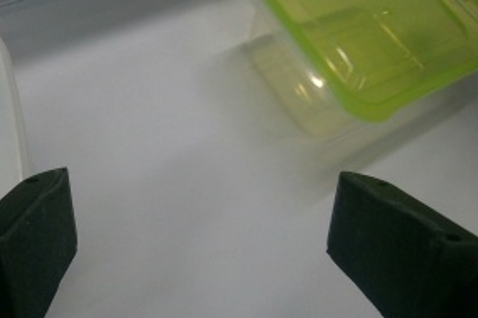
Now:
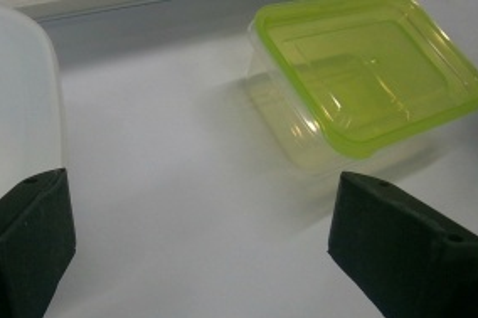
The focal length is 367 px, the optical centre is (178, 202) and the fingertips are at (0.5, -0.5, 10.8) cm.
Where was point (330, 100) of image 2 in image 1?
[340, 59]
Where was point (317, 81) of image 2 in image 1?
[325, 39]
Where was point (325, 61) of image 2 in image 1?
[333, 16]
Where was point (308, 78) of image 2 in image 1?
[315, 36]
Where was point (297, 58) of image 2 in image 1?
[302, 15]
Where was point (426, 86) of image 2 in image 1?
[442, 36]
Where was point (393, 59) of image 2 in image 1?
[405, 9]
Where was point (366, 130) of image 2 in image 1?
[380, 90]
